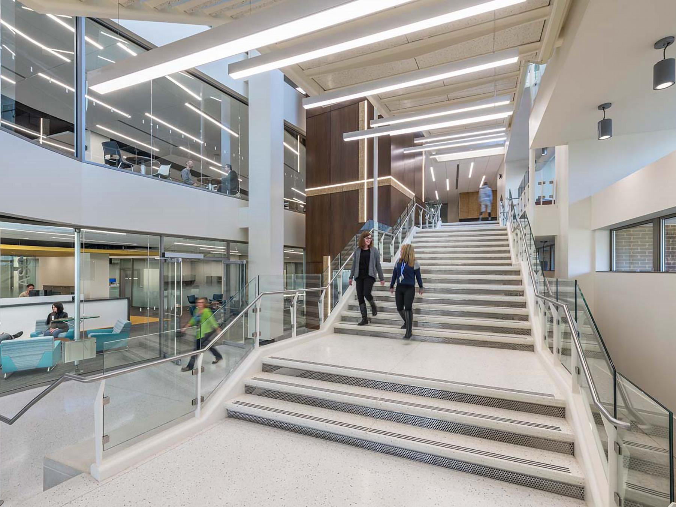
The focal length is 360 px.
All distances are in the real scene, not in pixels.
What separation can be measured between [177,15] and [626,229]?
27.5ft

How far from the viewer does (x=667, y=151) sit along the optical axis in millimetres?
7314

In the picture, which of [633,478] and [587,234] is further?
[587,234]

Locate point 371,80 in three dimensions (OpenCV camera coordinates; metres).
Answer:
(0.59, -3.05, 6.43)

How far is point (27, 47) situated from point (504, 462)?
932cm

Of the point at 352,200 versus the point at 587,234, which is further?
the point at 352,200

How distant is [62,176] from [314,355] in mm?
5453

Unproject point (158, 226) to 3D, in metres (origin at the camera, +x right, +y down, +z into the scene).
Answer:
(-4.00, -0.59, 8.08)

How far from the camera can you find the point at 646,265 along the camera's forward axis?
6237 mm

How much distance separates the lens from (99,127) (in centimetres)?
746

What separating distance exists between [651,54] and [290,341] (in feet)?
19.1

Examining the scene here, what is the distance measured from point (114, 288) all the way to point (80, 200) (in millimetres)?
1989

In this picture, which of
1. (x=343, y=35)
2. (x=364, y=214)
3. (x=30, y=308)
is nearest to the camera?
(x=343, y=35)

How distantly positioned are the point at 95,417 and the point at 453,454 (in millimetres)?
2926

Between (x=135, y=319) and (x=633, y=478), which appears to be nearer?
(x=633, y=478)

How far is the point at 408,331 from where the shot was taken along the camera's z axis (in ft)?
18.3

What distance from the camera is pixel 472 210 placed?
2603 cm

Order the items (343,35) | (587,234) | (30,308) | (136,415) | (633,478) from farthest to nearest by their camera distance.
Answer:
(587,234)
(30,308)
(343,35)
(136,415)
(633,478)

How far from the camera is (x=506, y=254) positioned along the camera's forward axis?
27.1 feet

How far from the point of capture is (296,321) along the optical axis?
5.70 m

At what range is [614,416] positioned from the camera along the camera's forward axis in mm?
2246

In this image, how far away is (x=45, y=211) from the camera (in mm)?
5949

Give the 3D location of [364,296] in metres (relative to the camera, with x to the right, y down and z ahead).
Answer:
(0.45, 0.76, 6.32)
